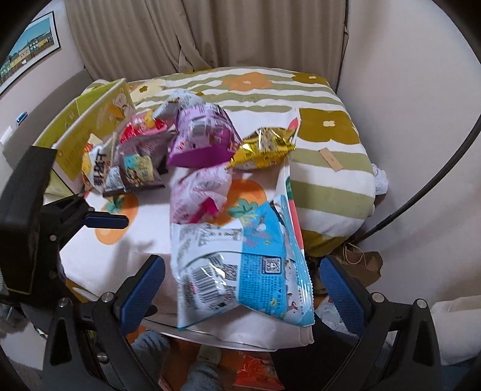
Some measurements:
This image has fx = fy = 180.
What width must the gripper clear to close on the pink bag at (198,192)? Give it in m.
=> I'd estimate 0.076m.
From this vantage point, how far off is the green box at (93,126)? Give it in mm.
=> The green box at (93,126) sits about 280mm away.
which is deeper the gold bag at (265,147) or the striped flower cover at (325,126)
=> The striped flower cover is deeper.
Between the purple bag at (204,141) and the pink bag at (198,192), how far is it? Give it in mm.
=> The distance is about 77mm.
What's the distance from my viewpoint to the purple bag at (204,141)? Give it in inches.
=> 9.4in from the camera.
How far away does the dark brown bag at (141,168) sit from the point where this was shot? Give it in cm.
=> Around 22.2cm.
